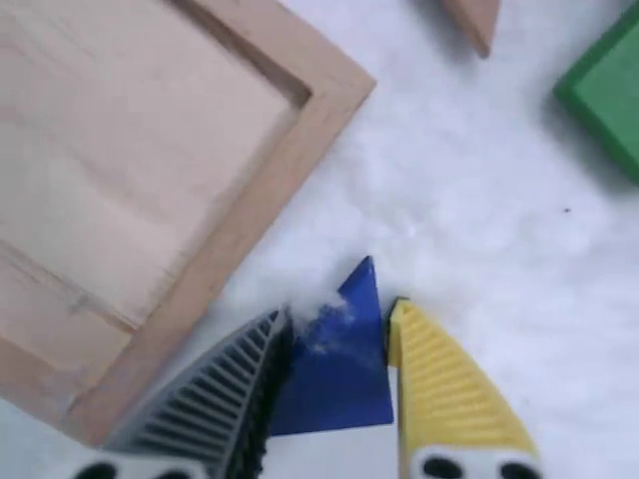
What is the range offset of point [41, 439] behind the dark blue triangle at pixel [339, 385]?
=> 3.0 centimeters
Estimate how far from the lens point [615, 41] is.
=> 9.3 centimeters
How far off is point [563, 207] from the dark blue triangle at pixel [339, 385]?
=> 7.2 centimeters
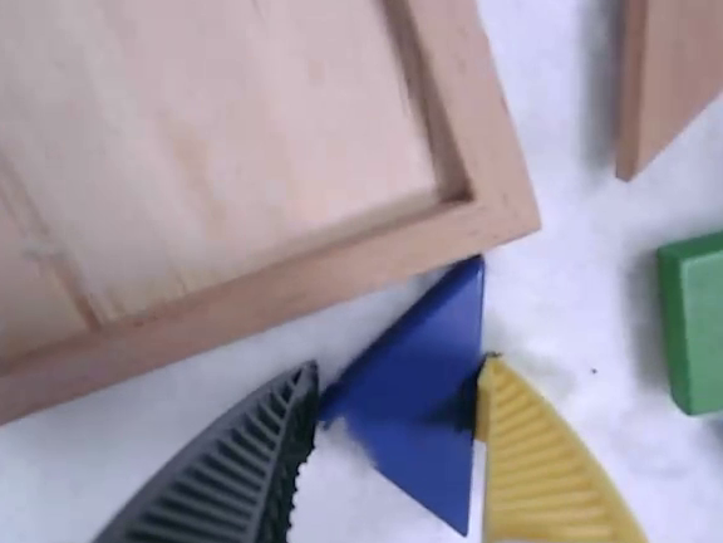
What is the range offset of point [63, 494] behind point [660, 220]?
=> 2.9 centimeters
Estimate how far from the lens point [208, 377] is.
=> 12.6 centimeters
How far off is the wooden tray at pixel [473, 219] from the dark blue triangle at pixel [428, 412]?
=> 4.4 centimeters
